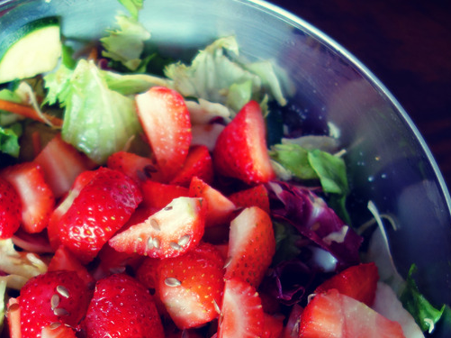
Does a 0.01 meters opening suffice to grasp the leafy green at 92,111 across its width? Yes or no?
No
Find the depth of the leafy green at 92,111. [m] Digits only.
0.252
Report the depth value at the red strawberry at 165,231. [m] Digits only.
0.222
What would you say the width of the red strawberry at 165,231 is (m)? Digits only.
0.016
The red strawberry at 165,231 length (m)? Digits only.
0.032
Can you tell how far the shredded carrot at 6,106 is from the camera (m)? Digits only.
0.253
